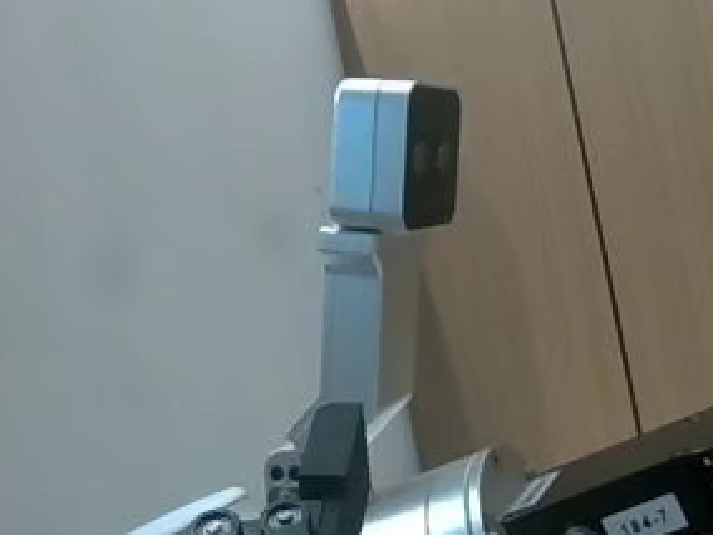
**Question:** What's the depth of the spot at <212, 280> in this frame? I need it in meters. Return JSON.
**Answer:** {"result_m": 0.867}

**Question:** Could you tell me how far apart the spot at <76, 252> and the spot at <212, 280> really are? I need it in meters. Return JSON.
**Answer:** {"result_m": 0.110}

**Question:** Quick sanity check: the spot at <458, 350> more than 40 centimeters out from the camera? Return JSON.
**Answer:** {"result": true}

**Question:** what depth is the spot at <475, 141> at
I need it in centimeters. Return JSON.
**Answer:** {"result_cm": 78.7}

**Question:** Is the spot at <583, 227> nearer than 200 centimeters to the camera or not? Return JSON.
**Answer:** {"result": true}

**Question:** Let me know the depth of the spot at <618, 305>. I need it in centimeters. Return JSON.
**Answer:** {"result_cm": 67.8}

